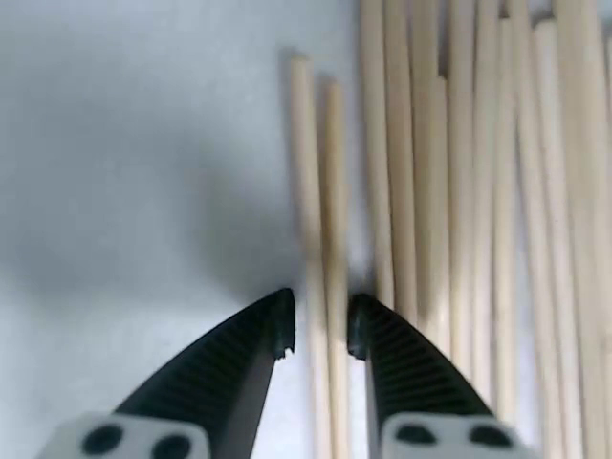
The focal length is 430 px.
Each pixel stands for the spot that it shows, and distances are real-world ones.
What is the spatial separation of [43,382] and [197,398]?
74 millimetres

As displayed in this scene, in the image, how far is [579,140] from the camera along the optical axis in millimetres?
119

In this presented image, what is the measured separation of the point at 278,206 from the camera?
12.0cm

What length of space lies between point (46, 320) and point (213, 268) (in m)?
0.050

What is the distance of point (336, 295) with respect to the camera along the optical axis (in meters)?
0.126

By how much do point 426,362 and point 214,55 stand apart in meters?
0.089

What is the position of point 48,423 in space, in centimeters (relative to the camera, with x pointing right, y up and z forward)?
(-8.3, -6.0, 13.4)

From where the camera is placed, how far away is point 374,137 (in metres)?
0.117

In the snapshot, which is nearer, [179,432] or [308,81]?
[179,432]

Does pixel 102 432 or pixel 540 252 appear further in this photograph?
pixel 540 252

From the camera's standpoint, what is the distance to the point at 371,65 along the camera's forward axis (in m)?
0.111

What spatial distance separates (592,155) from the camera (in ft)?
0.389

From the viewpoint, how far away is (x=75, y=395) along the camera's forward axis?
13.2 cm

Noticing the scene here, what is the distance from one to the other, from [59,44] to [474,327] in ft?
0.452

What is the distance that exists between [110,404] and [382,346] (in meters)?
0.089

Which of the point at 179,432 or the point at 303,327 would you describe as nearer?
the point at 179,432

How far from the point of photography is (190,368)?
9.4 cm

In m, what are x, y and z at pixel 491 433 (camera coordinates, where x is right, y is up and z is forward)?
(0.031, -0.036, 0.076)

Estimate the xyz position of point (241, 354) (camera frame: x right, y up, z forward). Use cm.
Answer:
(-1.7, -2.9, 9.9)

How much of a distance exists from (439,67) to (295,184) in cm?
5.0

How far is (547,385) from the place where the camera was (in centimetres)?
13.9
